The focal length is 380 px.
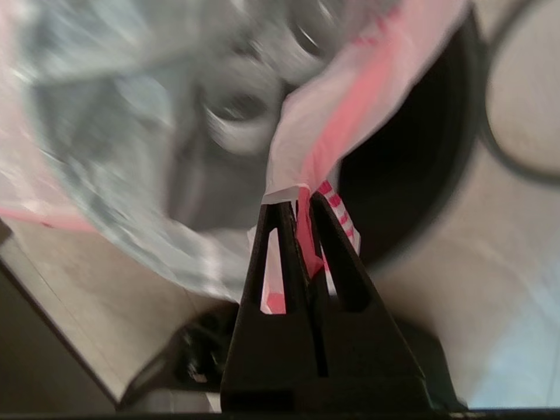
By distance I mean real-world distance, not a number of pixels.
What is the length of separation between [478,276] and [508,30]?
13.55 inches

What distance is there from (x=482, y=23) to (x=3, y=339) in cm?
98.0

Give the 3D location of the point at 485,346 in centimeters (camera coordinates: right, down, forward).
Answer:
(34.9, 23.2, 65.2)

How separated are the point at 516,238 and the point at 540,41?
0.26 metres

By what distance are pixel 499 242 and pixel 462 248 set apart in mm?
47

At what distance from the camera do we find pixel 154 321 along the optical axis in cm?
75.6

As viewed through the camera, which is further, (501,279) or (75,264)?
(75,264)

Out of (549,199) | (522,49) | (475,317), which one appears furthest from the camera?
(475,317)

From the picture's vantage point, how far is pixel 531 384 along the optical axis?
2.246ft

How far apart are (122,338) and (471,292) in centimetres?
69.5

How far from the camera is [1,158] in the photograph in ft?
1.62

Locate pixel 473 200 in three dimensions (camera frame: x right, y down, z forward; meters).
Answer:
(0.254, -0.012, 0.505)

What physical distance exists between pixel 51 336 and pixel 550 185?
38.78 inches

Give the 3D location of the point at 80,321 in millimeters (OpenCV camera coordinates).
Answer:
(-439, 246, 807)

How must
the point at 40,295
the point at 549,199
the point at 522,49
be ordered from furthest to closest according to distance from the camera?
the point at 40,295 → the point at 549,199 → the point at 522,49

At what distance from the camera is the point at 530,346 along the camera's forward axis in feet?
2.08

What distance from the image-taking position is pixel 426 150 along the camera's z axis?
1.496 feet

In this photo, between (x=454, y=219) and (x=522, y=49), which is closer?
(x=522, y=49)

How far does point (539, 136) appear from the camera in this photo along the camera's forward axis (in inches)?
17.49

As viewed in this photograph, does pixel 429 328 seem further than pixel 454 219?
Yes

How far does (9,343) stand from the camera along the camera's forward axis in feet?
2.51

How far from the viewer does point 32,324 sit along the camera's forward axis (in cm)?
80.1

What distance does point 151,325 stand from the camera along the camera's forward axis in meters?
0.77
